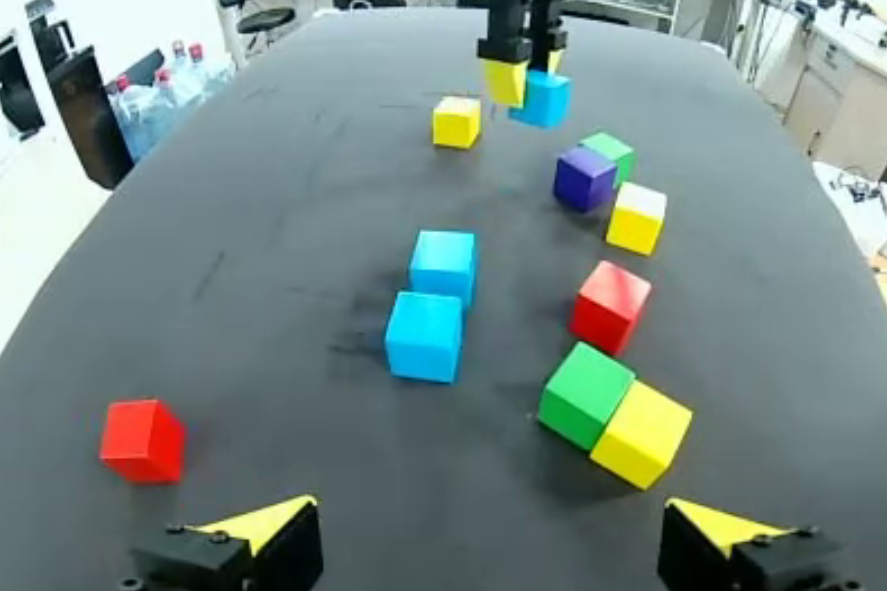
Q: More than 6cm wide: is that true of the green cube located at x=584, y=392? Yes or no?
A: No.
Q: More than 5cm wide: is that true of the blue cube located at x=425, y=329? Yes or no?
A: No.
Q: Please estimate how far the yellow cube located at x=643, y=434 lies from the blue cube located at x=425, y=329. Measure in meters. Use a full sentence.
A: From the yellow cube located at x=643, y=434 to the blue cube located at x=425, y=329 it is 0.104m.
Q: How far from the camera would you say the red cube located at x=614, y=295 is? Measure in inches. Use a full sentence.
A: The red cube located at x=614, y=295 is at a depth of 8.9in.
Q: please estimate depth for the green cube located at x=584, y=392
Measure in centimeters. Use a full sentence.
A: Looking through the camera, the green cube located at x=584, y=392 is about 19.4cm away.
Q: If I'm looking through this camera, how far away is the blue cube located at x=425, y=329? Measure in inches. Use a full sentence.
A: Looking through the camera, the blue cube located at x=425, y=329 is about 8.3in away.
